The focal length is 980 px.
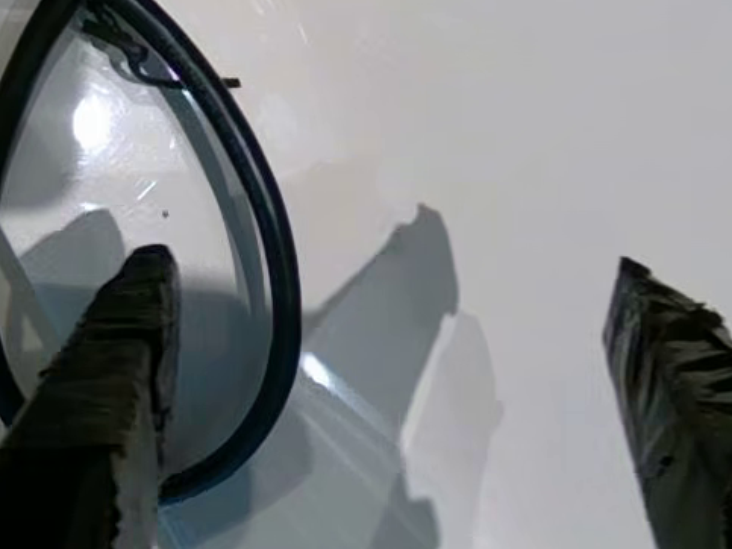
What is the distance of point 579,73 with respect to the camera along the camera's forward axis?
177 millimetres

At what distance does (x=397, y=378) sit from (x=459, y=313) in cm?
1.6

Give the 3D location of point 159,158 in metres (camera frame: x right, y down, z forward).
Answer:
(-0.032, -0.018, 0.152)

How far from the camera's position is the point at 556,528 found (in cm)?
19.4

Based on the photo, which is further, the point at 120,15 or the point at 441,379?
the point at 441,379

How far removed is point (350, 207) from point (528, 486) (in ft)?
0.218

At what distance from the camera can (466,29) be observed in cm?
16.7

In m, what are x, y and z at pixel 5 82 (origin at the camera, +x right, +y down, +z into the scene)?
(-0.050, -0.026, 0.133)

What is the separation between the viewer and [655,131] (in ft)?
0.607

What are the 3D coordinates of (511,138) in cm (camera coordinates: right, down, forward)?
(2.5, -2.3, 17.4)

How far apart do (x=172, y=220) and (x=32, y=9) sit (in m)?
0.037

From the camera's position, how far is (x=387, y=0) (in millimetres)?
161

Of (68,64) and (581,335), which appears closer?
(68,64)

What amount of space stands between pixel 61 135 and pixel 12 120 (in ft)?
0.039

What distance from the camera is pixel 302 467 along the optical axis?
171mm

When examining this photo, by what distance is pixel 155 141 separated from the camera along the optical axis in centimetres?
15.1

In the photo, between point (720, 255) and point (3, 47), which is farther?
point (720, 255)

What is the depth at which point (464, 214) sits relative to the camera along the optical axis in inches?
6.83

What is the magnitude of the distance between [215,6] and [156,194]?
30 mm

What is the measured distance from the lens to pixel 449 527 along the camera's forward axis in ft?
0.605

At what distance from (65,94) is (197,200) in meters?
0.025
